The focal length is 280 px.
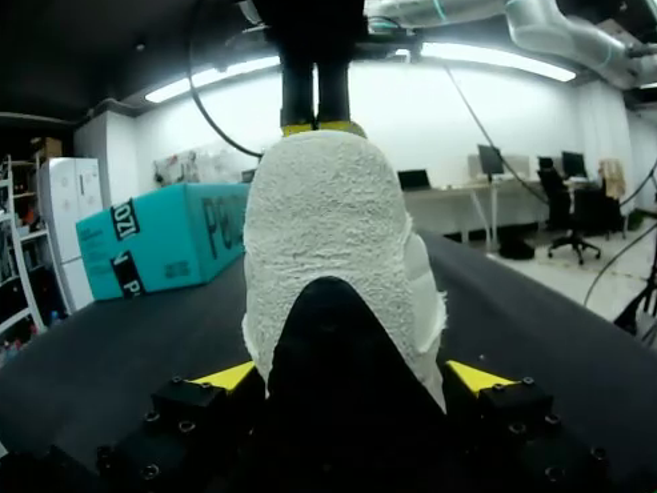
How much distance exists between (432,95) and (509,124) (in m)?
1.166

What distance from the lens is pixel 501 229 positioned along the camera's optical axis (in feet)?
10.995

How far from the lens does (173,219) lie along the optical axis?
378 mm

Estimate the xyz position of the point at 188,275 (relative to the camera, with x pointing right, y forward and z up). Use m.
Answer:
(-0.218, 0.398, -0.042)

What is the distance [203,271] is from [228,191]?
21.4cm

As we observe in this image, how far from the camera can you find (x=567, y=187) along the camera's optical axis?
2.358 meters

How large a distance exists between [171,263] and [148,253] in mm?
46

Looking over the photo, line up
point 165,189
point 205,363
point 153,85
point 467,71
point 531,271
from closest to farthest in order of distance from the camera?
point 205,363 → point 165,189 → point 531,271 → point 153,85 → point 467,71

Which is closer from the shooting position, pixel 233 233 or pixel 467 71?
pixel 233 233

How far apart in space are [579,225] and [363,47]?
3159mm

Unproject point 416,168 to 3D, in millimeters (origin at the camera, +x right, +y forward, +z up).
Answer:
(1007, 3080, 919)

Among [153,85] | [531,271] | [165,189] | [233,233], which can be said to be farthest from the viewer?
[153,85]

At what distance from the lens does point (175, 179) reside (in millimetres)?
3159

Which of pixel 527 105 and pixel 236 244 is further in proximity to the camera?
pixel 527 105

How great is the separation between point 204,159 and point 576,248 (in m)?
4.259

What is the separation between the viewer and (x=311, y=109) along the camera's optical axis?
164 mm

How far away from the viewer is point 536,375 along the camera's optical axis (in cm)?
10.9

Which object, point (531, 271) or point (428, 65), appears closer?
point (531, 271)

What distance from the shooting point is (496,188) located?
8.841ft

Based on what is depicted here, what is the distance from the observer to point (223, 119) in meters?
3.040

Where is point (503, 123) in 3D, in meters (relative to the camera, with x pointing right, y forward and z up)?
(2.258, 2.951, 1.685)

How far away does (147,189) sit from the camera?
318.2 cm

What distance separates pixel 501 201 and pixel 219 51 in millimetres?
3969
